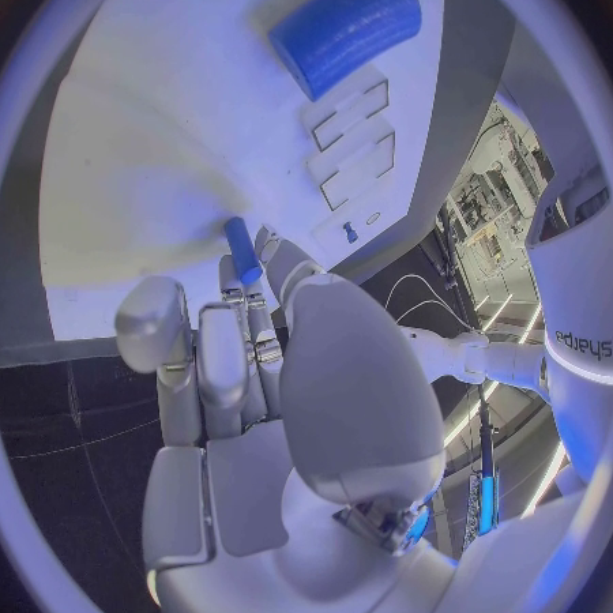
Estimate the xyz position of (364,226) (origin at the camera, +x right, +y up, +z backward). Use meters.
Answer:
(0.089, 0.098, -0.266)

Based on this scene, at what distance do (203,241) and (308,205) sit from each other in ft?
0.331

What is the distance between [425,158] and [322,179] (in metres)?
0.170

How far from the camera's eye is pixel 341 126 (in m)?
0.095

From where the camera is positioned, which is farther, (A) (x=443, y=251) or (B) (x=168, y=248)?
(A) (x=443, y=251)

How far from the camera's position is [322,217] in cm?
19.6

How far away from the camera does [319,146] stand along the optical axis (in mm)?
103

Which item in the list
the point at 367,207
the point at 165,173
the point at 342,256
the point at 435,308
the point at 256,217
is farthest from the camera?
the point at 435,308

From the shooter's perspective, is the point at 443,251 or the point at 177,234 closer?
the point at 177,234

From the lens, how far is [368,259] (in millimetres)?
459

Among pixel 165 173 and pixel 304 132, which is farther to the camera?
pixel 304 132

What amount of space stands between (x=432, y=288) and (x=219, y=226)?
796 mm

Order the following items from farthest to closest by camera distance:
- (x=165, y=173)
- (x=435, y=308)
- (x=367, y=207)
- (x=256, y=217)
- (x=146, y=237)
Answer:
(x=435, y=308) → (x=367, y=207) → (x=256, y=217) → (x=146, y=237) → (x=165, y=173)

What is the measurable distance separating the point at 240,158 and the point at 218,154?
0.014 meters

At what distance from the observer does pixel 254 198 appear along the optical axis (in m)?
0.131

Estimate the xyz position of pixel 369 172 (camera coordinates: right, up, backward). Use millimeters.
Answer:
(54, 91, -135)

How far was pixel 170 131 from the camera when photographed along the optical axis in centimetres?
6.0

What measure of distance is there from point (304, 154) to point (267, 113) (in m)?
0.043

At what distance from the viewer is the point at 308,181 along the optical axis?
144mm

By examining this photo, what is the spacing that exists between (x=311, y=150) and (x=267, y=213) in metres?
0.058

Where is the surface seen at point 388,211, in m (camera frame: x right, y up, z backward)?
(0.133, 0.122, -0.266)

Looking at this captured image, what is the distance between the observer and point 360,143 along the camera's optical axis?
0.110 metres

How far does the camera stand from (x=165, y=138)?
6.1 centimetres
